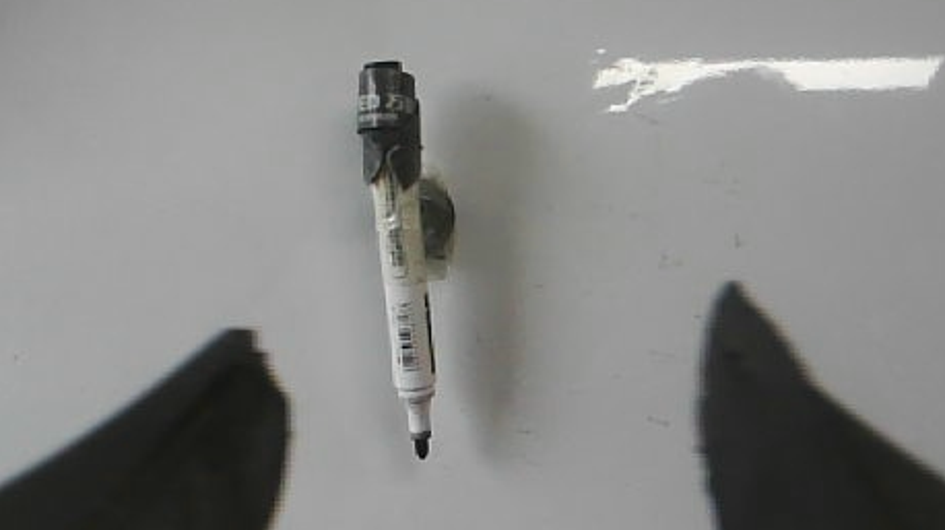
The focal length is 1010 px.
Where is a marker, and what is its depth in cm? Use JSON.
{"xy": [384, 108], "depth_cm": 32.4}
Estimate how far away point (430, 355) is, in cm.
34.1
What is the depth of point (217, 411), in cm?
10.4
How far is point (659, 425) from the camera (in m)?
0.359
